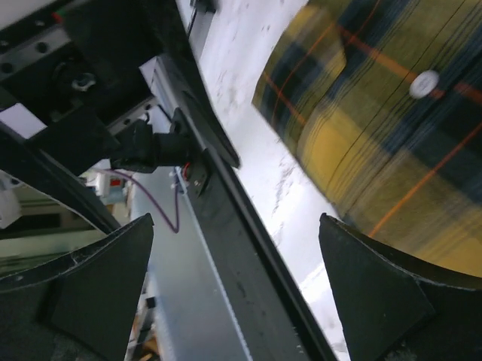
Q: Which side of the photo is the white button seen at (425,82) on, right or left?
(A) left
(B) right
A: B
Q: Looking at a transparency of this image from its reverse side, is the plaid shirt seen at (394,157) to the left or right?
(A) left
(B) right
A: A
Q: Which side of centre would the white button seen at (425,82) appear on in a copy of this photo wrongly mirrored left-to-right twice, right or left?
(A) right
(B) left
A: A
